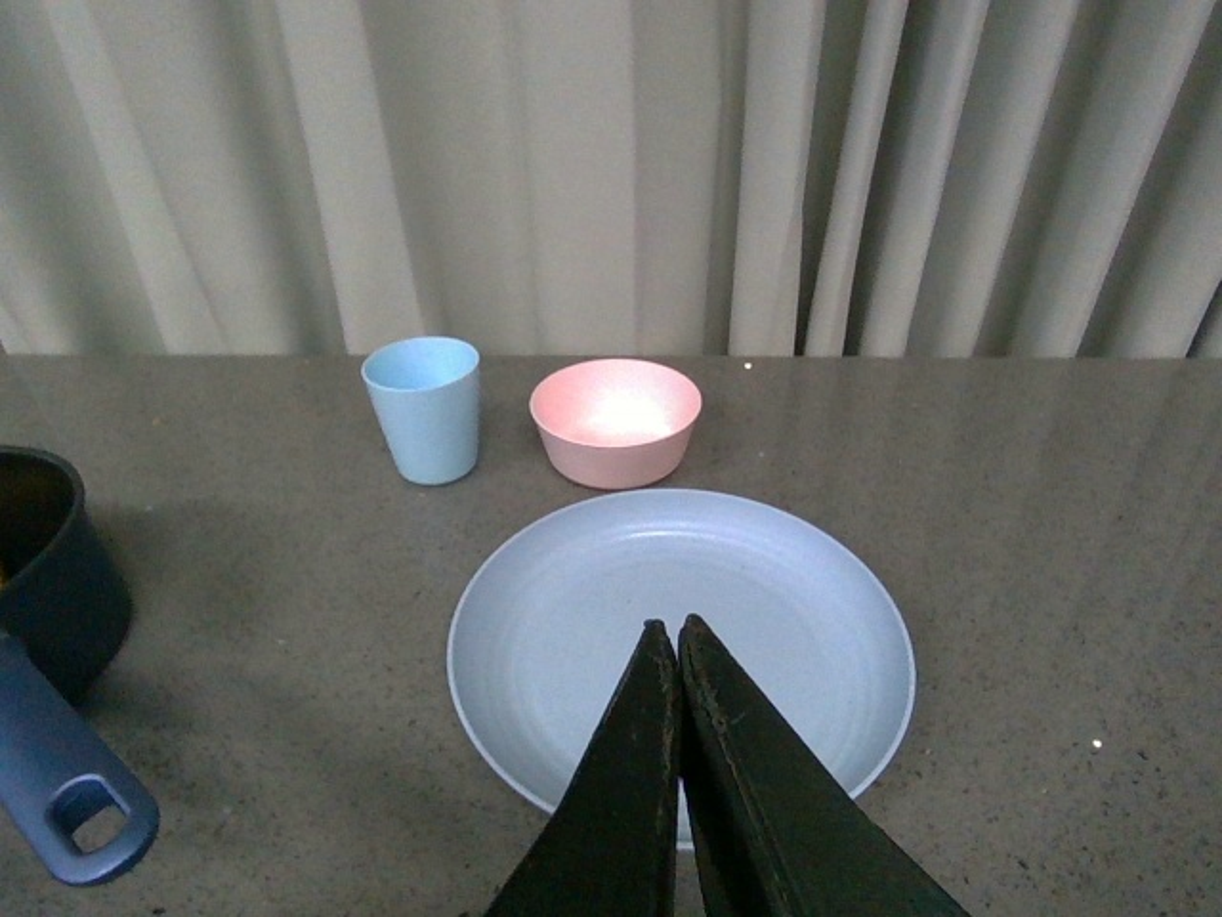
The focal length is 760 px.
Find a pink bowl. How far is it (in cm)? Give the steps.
Location: (613, 419)
Edge pixels: (537, 424), (692, 424)
Size in pixels = 692 - 537 = 155 px
True size ≈ 10.7 cm
Distance = focal length * true size / size in pixels = 760 * 10.7 / 155 = 52.5 cm
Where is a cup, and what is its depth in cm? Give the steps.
Location: (409, 371)
Edge pixels: (420, 337), (420, 482)
Size in pixels = 482 - 337 = 145 px
True size ≈ 10.0 cm
Distance = focal length * true size / size in pixels = 760 * 10.0 / 145 = 52.4 cm
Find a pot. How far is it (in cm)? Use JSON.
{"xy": [65, 602], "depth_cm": 35.9}
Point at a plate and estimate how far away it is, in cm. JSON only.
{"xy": [545, 629], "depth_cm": 39.8}
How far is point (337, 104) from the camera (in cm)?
55.8
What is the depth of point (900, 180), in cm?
58.9
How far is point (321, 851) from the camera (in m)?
0.310
